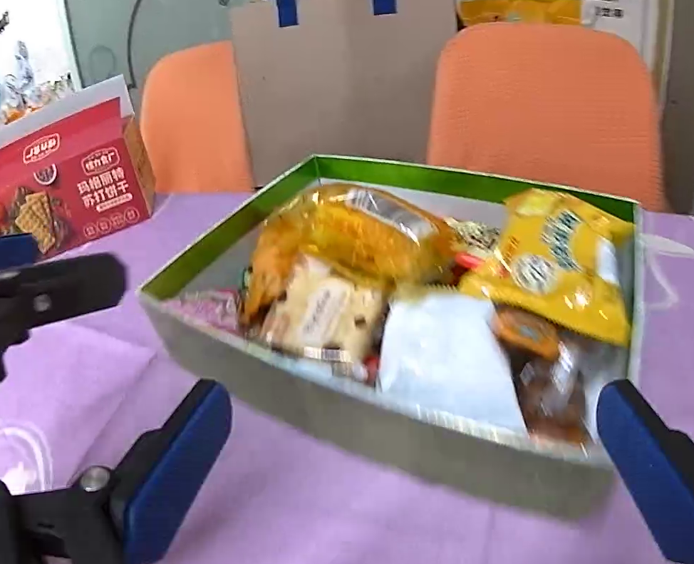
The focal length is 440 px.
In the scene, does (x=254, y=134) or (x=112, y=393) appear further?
(x=254, y=134)

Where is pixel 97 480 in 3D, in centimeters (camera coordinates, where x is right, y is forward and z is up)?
(-5.1, 7.1, -3.9)

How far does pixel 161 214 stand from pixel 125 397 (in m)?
0.28

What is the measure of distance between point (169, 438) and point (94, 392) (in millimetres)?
261

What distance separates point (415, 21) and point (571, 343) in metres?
0.65

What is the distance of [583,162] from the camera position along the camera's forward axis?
564 mm

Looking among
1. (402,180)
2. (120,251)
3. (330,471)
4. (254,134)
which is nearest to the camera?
(330,471)

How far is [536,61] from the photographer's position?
54.3cm

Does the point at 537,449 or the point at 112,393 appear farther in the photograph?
the point at 112,393

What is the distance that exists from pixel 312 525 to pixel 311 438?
0.05 meters

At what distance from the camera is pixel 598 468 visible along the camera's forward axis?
130mm

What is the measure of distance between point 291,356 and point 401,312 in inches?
2.47

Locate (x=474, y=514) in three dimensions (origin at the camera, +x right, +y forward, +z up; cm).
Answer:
(5.9, 18.8, -11.6)

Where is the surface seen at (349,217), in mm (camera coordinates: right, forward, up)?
(1, 244, 36)

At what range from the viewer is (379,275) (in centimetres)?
24.4

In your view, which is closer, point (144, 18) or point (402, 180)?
point (402, 180)

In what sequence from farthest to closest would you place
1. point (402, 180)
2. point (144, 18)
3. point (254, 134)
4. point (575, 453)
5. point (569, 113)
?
point (144, 18) > point (254, 134) > point (569, 113) > point (402, 180) > point (575, 453)

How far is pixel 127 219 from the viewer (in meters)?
0.49

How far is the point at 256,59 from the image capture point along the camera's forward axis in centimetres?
74.8

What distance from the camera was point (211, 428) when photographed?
0.10m

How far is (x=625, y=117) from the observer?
51.9 centimetres

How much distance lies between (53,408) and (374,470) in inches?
10.05

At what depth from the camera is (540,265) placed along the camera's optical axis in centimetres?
21.5
